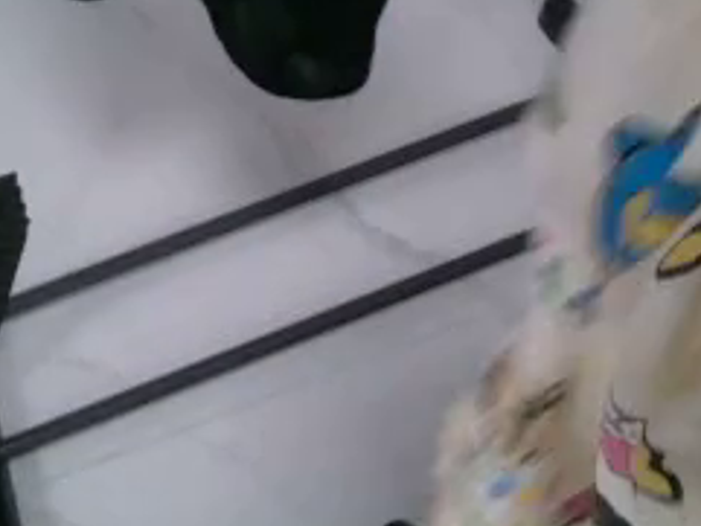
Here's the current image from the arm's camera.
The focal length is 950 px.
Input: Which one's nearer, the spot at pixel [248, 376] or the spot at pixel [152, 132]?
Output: The spot at pixel [248, 376]
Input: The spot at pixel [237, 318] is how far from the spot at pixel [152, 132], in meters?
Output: Approximately 0.246 m
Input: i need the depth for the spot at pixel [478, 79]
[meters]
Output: Approximately 1.031 m
